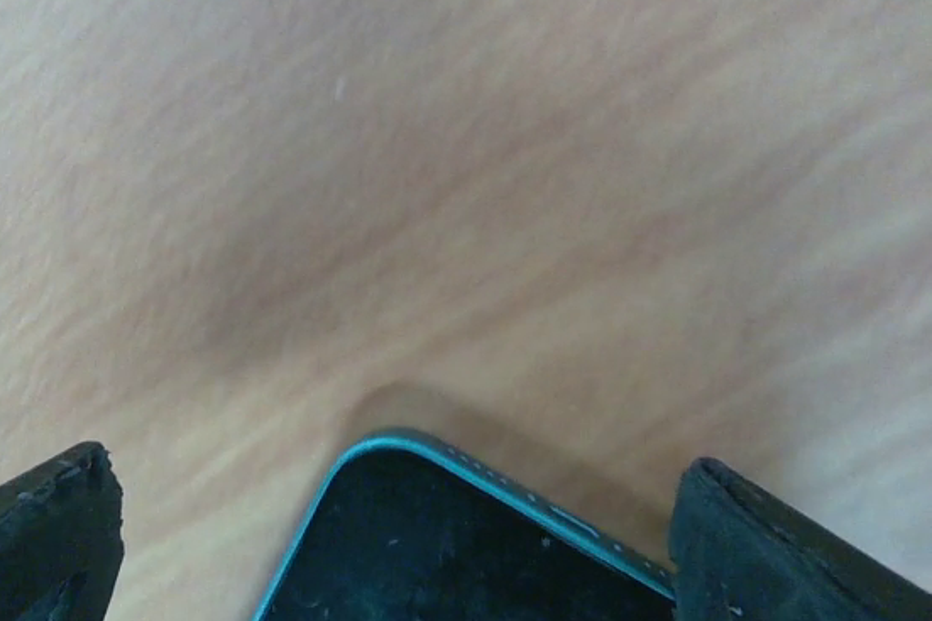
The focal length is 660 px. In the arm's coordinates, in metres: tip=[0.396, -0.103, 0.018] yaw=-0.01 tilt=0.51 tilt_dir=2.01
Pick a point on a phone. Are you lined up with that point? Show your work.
Phone: pixel (422, 559)
Going straight down, the gripper lands at: (409, 463)
Gap right in the image ≈ 0.002 m
Gap up in the image ≈ -0.014 m
Image right, in the arm's axes = (cos(yaw), sin(yaw)) = (cos(-0.01), sin(-0.01)) = (1.000, -0.010)
Image up, in the arm's axes = (-sin(yaw), cos(yaw)) = (0.010, 1.000)
Move = gap right × image right + gap up × image up = 0.002 × (1.000, -0.010) + (-0.014) × (0.010, 1.000) = (0.002, -0.014) m
Goal = tip + move = (0.396, -0.103) + (0.002, -0.014) = (0.398, -0.117) m
Length of the move = √(0.002² + (-0.014)²) = 0.014 m
Lined up (within 0.02 m)? 0.014 < 0.02, so yes
